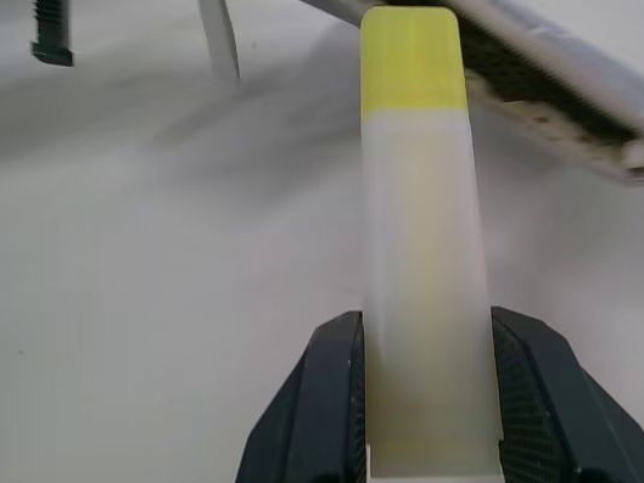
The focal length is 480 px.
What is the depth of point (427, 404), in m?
0.082
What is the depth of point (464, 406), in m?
0.082
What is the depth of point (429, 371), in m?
0.084
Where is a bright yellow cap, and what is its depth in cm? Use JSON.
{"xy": [409, 45], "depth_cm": 10.8}
